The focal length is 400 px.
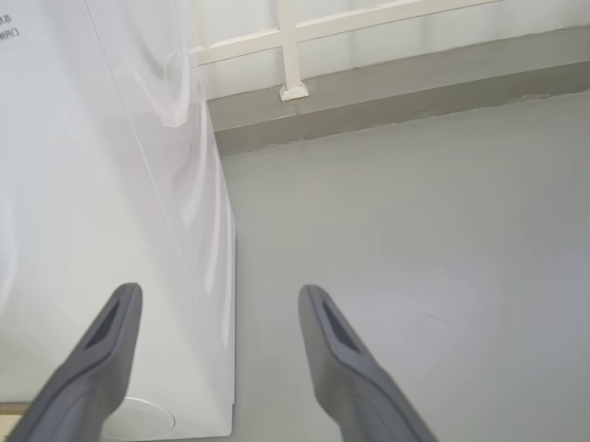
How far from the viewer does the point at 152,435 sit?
424 mm

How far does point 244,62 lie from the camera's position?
45.79 inches

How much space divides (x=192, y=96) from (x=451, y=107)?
0.771m

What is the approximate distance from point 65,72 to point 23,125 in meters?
0.042

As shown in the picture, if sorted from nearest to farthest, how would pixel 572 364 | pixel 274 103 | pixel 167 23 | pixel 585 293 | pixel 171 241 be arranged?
pixel 171 241 < pixel 167 23 < pixel 572 364 < pixel 585 293 < pixel 274 103

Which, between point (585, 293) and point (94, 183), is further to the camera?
point (585, 293)

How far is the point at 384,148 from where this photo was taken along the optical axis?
1.008 metres

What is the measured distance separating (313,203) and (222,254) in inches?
12.93

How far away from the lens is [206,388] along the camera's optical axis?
37.6 cm

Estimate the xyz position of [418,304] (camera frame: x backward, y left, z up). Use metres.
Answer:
(-0.624, -0.176, -0.125)

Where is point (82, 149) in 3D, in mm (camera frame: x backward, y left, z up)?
(-217, 124, 43)

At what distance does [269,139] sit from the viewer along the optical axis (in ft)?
3.542

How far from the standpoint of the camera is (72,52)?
195 millimetres

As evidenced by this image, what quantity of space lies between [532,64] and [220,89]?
2.578ft

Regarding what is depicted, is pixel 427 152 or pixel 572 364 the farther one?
pixel 427 152

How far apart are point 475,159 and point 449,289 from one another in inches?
15.31

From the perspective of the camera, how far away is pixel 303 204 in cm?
85.7

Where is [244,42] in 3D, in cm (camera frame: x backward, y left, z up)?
(-107.3, 13.6, 46.3)

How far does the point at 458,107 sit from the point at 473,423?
0.826 m

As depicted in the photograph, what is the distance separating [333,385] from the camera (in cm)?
8.3

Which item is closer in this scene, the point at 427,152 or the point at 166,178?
the point at 166,178

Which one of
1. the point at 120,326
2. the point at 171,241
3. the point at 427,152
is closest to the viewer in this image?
the point at 120,326

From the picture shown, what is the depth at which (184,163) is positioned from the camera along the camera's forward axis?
0.414 m
